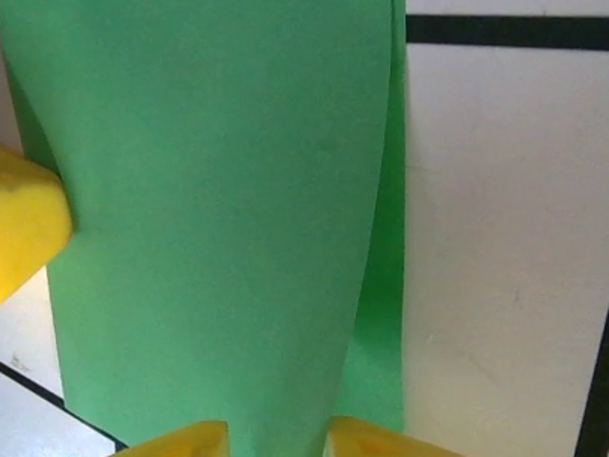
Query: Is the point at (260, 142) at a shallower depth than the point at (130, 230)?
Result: yep
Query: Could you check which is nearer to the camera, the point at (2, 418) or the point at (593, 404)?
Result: point at (593, 404)
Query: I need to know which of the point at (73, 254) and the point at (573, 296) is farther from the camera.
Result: point at (73, 254)
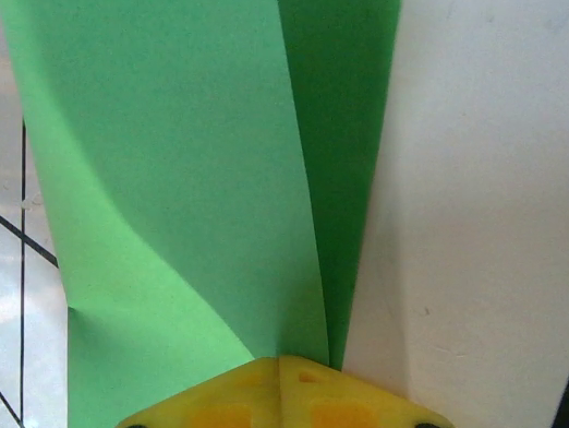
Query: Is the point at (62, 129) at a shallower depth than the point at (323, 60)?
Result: nope
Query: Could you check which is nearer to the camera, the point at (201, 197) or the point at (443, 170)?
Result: point at (443, 170)
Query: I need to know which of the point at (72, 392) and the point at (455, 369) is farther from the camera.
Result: point at (72, 392)
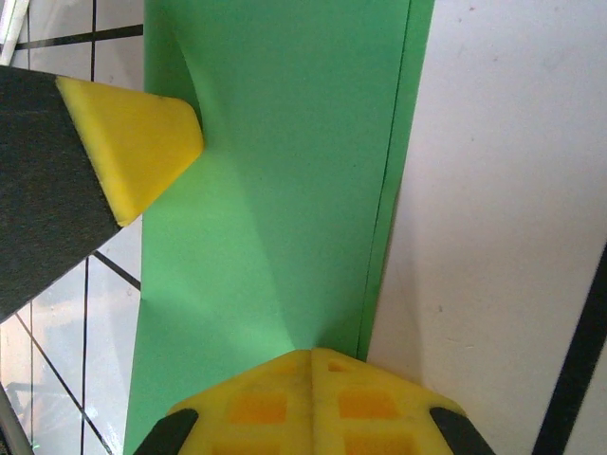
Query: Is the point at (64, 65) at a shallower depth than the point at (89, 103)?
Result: nope
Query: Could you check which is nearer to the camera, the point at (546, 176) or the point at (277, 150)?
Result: point at (546, 176)
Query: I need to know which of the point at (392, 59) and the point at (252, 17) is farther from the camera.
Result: point at (252, 17)
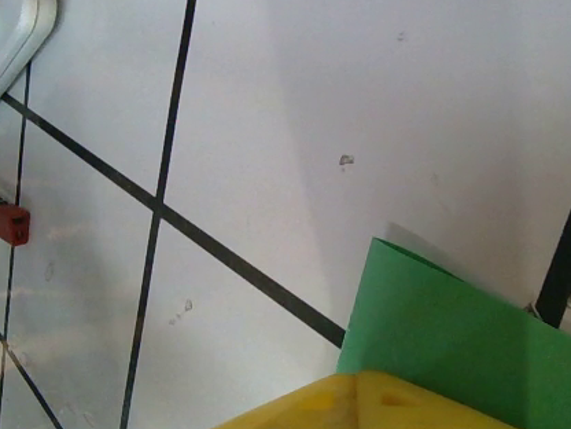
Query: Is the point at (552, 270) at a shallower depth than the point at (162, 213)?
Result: yep
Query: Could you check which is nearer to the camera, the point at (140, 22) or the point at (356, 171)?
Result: point at (356, 171)
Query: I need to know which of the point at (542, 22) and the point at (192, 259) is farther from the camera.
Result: point at (192, 259)
